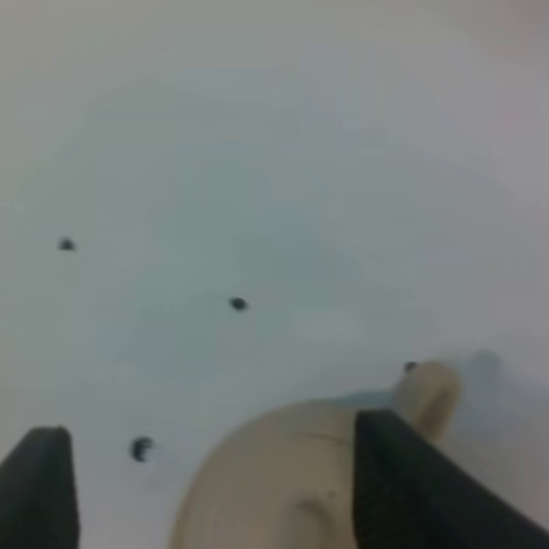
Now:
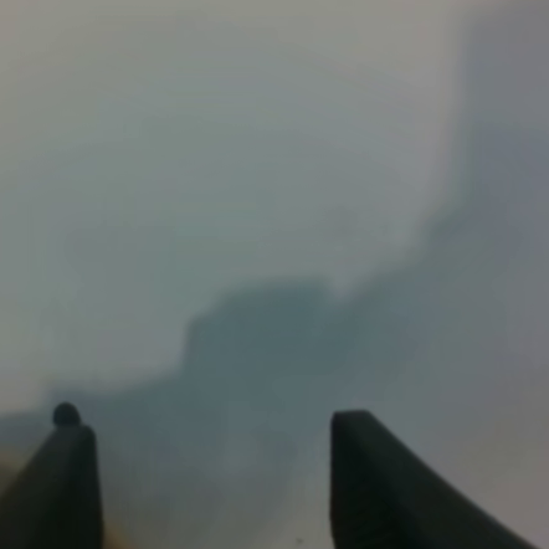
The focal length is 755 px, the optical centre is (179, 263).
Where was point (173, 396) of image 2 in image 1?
[480, 371]
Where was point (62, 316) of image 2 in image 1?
[408, 321]
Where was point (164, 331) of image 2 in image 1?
[473, 333]
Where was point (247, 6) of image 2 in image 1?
[526, 152]
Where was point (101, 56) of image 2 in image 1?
[432, 179]
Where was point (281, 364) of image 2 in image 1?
out of view
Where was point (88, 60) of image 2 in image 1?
[424, 181]
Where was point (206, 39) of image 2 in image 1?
[499, 170]
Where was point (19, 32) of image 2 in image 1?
[382, 167]
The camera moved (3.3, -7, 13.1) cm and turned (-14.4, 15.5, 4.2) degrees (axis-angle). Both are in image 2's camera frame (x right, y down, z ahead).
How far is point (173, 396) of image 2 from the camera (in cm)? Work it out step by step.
In image 1: (480, 371)
Lens distortion: small
Corrected for the turn = (480, 371) rotated by (14.4, -15.5, -4.2) degrees = (260, 165)
Parallax in y = 165 - 396 = -231 px
Pixels from centre = 165 - 263 = -98 px
Depth = (focal length * move down - pixels from centre * move ahead) / parallax = (755 * (-7) - (-98) * 13.1) / (-231) = (-5285 - (-1283.8)) / (-231) = -4001.2 / (-231) = 17.3 cm
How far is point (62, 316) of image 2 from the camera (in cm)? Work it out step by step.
In image 1: (408, 321)
Lens distortion: small
Corrected for the turn = (408, 321) rotated by (14.4, -15.5, -4.2) degrees = (195, 121)
Parallax in y = 121 - 316 = -195 px
Pixels from centre = 121 - 263 = -142 px
Depth = (focal length * move down - pixels from centre * move ahead) / parallax = (755 * (-7) - (-142) * 13.1) / (-195) = (-5285 - (-1860.2)) / (-195) = -3424.8 / (-195) = 17.6 cm
